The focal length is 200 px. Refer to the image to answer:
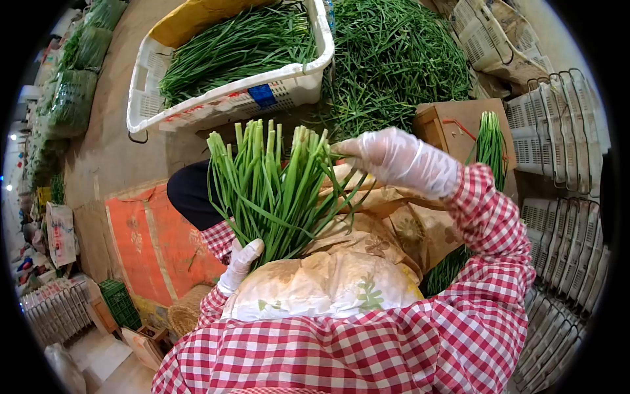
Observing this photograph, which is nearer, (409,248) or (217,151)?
(217,151)

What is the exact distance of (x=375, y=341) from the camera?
0.12 m

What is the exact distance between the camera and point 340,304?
18.5 cm

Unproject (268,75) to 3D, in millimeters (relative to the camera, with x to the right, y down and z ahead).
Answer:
(-92, -277, 383)

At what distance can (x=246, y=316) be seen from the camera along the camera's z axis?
0.629 feet

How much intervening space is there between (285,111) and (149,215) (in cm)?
90.9

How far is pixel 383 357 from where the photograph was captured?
0.344 ft

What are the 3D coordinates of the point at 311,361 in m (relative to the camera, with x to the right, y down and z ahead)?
(0.001, 0.110, 0.104)

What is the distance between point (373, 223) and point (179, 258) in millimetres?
970

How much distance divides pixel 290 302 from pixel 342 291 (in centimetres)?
5.8

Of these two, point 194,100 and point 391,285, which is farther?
point 194,100

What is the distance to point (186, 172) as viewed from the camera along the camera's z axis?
1.211 feet

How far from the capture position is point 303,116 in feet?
2.41

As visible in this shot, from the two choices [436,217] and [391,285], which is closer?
[391,285]

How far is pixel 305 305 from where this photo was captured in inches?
7.45

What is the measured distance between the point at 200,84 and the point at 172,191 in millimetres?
434

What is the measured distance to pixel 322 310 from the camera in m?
0.18

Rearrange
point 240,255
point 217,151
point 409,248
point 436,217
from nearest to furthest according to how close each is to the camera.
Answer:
point 217,151
point 240,255
point 436,217
point 409,248

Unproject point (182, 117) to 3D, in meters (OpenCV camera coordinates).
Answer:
(-0.400, -0.258, 0.504)

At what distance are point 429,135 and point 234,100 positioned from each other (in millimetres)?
607

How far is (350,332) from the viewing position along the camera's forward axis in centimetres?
13.7

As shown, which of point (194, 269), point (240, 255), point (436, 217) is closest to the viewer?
point (240, 255)

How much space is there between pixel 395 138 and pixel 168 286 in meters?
1.28
